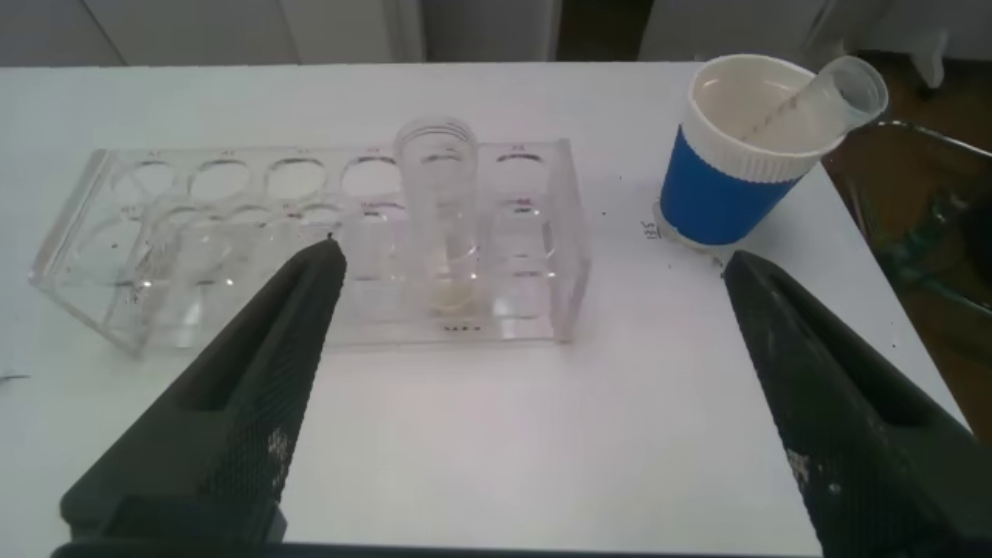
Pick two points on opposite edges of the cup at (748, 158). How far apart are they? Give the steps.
Physical size ≈ 7.1 cm
Endpoints: (688, 97), (784, 194)
Size in pixels = √((784 − 688)² + (194 − 97)²) = 136 px
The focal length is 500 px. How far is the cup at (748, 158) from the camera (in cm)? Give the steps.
Distance from the camera = focal length × physical size / size in pixels = 500 × 7.1 / 136 = 26.1 cm
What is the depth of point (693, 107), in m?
0.244
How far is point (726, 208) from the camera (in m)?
0.269
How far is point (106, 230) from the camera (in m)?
0.225
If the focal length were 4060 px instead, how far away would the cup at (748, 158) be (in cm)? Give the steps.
Distance from the camera = focal length × physical size / size in pixels = 4060 × 7.1 / 136 = 212.0 cm
